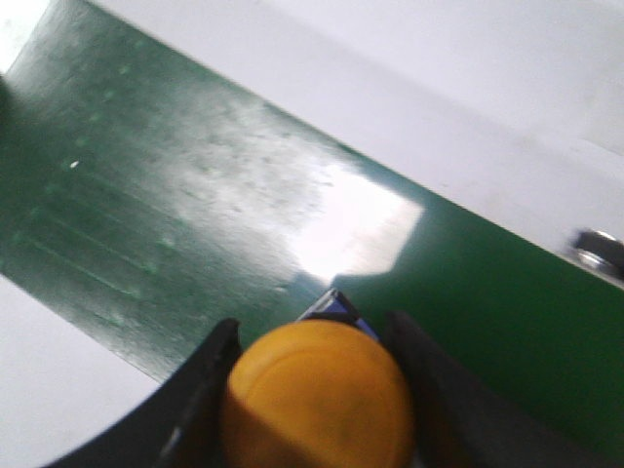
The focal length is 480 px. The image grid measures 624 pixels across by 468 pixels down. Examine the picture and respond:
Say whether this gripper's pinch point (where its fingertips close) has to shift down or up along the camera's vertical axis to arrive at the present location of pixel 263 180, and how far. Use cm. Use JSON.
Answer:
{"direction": "up", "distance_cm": 5.3}

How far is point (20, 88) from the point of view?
261 millimetres

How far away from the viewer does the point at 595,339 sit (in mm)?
210

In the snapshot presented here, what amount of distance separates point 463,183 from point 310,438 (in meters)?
0.245

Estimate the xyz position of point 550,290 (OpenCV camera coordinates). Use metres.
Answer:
(0.107, 0.030, 0.214)

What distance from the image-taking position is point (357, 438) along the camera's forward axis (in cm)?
7.9

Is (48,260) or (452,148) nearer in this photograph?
(48,260)

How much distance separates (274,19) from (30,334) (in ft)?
0.864

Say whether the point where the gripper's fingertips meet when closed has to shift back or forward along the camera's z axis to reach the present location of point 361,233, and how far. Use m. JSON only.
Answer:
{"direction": "forward", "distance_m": 0.111}

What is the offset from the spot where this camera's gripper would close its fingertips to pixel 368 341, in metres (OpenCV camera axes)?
(0.008, -0.009, -0.026)

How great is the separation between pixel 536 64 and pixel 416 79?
2.86 inches

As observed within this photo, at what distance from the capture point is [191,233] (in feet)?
0.781

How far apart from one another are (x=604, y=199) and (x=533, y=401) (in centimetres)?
14.0

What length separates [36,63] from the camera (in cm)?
26.1

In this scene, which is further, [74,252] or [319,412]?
[74,252]

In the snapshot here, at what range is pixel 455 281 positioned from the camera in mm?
220

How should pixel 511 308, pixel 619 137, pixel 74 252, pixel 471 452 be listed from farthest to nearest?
pixel 619 137
pixel 74 252
pixel 511 308
pixel 471 452

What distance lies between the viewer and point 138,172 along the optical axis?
0.246 meters

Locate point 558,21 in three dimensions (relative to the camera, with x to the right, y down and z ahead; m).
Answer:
(0.155, -0.125, 0.300)

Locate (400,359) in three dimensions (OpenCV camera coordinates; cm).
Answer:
(1.8, 2.7, 9.6)

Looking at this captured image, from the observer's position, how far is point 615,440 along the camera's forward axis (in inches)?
8.08

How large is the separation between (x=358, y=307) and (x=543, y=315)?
3.20 inches

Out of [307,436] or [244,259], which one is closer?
[307,436]

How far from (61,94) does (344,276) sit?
6.99 inches

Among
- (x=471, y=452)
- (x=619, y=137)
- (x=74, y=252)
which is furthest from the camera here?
(x=619, y=137)

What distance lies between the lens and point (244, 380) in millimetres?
86

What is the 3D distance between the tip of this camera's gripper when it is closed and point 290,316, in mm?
113
